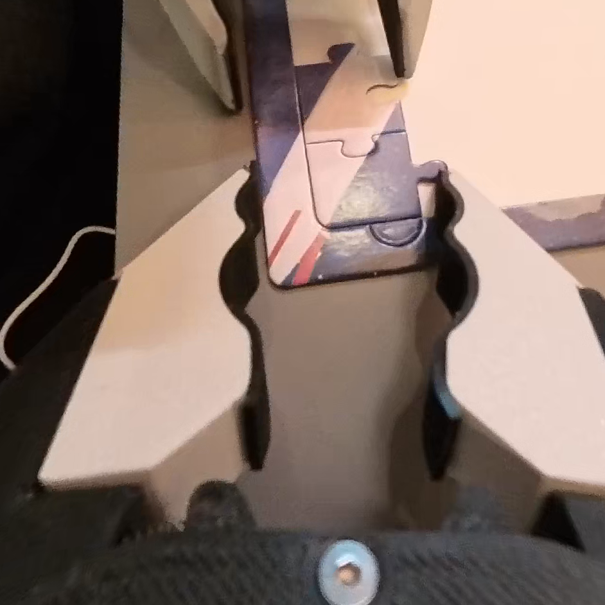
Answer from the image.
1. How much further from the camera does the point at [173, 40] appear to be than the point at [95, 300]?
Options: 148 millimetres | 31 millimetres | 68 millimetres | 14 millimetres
68 millimetres
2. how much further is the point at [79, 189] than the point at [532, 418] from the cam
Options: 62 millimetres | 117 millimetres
117 millimetres
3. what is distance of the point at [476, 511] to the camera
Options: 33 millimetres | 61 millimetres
61 millimetres
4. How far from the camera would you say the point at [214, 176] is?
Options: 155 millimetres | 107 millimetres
155 millimetres
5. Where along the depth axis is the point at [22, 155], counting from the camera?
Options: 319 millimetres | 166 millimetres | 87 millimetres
166 millimetres
